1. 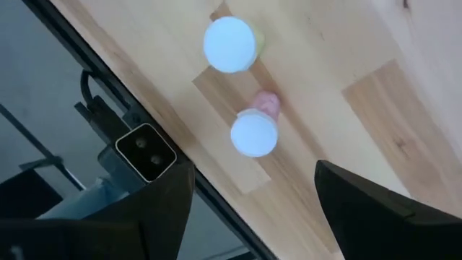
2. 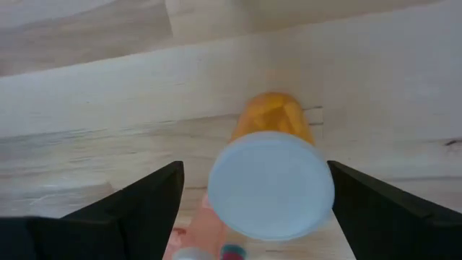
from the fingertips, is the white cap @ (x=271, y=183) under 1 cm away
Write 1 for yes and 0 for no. 0
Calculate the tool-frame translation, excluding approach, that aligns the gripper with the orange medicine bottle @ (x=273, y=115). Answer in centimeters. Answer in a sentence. The in-plane displacement between the gripper axis and the orange medicine bottle @ (x=273, y=115) amounts to 0.9 cm to the right and 2.2 cm up.
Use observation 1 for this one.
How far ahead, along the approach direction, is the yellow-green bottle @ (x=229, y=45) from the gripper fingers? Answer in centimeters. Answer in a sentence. Along the tool axis, the yellow-green bottle @ (x=229, y=45) sits beyond the tool tip by 2.3 cm.
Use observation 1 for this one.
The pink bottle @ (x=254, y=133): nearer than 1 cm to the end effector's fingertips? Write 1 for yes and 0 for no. 0
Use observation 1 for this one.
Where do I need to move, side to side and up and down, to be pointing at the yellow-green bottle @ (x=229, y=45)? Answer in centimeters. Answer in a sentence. To aim the arm at the yellow-green bottle @ (x=229, y=45), jog it 1.2 cm to the left and 5.5 cm up.
